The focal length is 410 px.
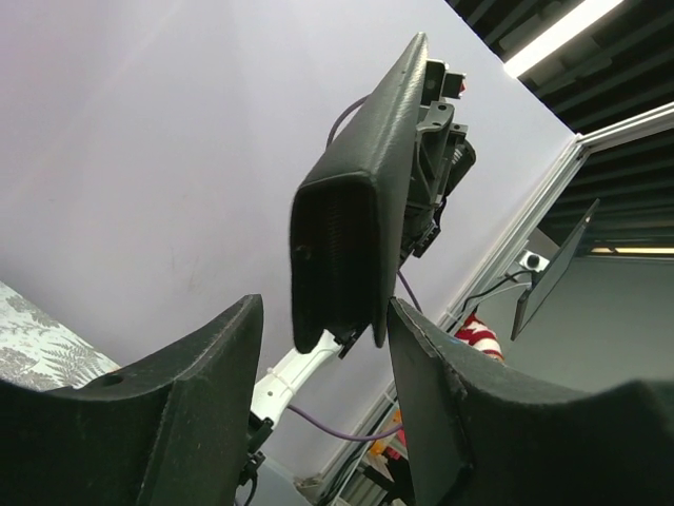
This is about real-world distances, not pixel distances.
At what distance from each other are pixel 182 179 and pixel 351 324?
71.0 cm

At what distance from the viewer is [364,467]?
1076mm

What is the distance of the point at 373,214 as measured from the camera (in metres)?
0.124

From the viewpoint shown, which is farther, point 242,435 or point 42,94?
point 42,94

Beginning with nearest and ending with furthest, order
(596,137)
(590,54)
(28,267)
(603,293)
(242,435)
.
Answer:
(242,435), (28,267), (596,137), (590,54), (603,293)

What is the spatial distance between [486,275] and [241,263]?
1.614ft

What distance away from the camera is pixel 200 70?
77.3cm

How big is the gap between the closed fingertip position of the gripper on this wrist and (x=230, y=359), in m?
0.051

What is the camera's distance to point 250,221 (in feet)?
2.614

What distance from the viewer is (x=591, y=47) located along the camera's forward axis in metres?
2.158

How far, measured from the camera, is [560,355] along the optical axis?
10.958 feet

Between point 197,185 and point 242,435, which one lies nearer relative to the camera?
point 242,435

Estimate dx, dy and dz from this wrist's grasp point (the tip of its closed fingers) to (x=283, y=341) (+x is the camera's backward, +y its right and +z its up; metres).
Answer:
(-0.662, -0.087, -0.147)

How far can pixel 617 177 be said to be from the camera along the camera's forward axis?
2.838 meters

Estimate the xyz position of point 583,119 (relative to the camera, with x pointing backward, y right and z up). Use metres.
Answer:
(-2.659, 1.662, 0.892)

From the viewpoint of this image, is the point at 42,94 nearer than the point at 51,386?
No

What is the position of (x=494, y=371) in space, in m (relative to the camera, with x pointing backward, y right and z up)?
(-0.081, 0.033, -0.023)

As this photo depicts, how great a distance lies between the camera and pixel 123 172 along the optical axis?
0.767 metres

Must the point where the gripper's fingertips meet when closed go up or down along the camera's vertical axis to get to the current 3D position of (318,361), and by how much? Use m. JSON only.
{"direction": "down", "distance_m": 0.137}

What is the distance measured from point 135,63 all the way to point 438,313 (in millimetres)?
766

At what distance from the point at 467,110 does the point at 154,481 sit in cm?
91.0

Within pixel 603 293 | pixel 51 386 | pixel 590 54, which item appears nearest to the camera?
pixel 51 386

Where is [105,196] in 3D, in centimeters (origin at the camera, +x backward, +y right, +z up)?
(-76.3, -41.5, 11.2)

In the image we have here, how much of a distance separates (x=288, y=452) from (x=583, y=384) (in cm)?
298.6

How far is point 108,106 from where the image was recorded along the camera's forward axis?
2.498ft

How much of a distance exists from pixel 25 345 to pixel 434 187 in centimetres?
61.3

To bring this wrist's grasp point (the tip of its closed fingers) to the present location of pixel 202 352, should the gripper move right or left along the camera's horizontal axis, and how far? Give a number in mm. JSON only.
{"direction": "left", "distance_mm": 27}
